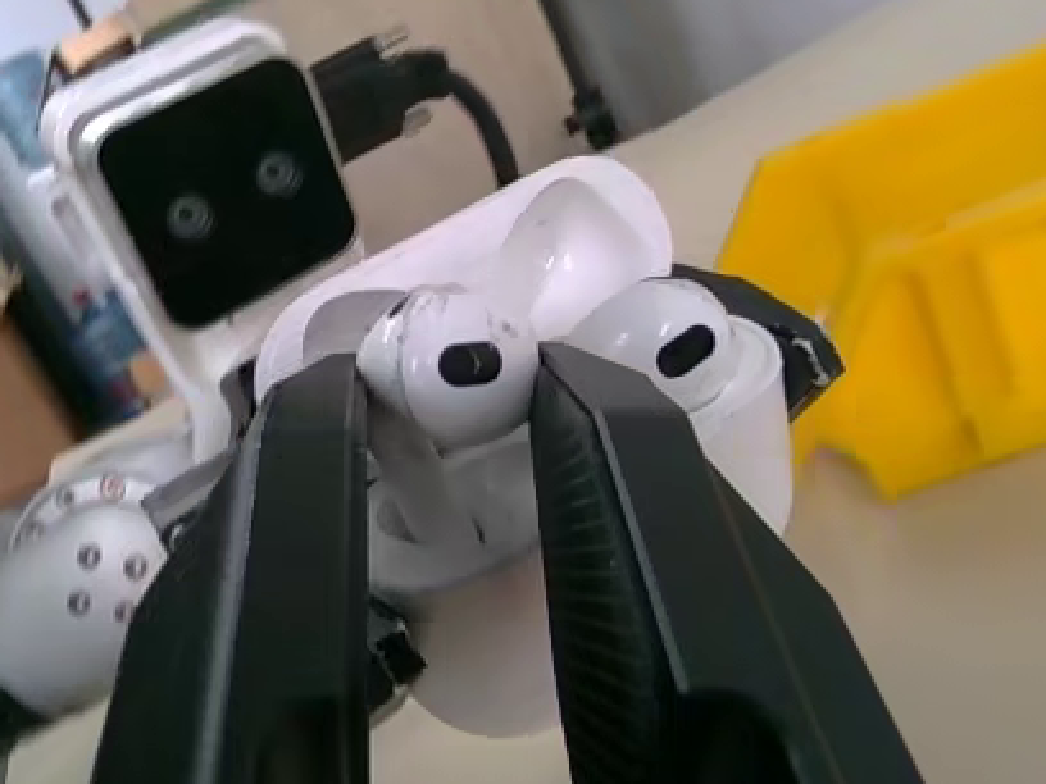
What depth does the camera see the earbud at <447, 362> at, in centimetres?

About 9.4 centimetres from the camera.

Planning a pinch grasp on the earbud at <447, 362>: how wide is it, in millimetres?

It's about 17 millimetres across.

